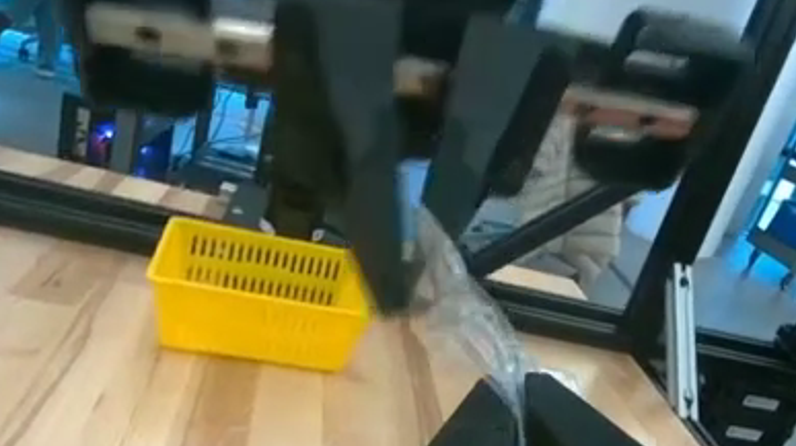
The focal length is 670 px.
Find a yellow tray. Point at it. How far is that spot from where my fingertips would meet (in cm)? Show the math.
Where the fingertips would meet: pixel (524, 404), depth ≈ 11.0 cm
Yellow tray: pixel (260, 299), depth ≈ 44.2 cm
Forward = object depth − fingertip depth = 44.2 − 11.0 = 33.2 cm
Right of the fingertips ≈ -14.4 cm
Down from the fingertips ≈ -1.2 cm
Distance = √(forward² + right² + down²) = √(33.2² + (-14.4)² + (-1.2)²) = 36.2 cm
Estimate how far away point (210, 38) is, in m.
0.17
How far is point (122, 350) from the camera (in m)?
0.43
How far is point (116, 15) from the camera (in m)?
0.17
